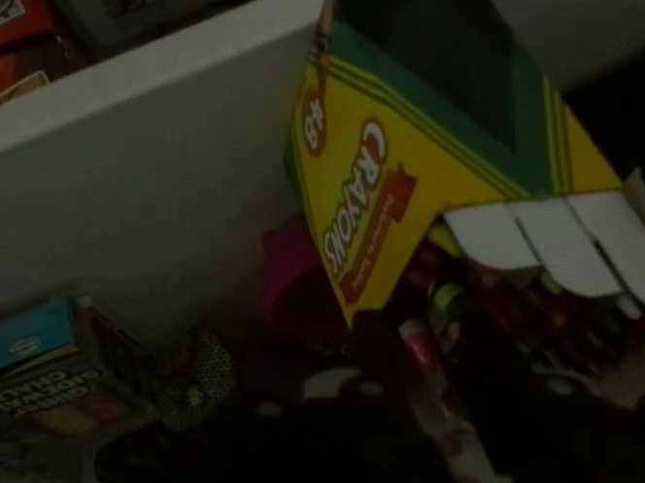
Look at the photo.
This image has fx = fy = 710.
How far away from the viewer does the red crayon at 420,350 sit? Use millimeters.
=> 205
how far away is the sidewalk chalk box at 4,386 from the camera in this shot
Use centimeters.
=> 27.2
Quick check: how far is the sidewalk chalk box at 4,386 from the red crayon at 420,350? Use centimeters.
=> 16.8
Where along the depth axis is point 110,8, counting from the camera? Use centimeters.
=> 43.8
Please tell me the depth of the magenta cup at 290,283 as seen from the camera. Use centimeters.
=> 27.5
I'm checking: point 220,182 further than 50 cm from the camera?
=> No
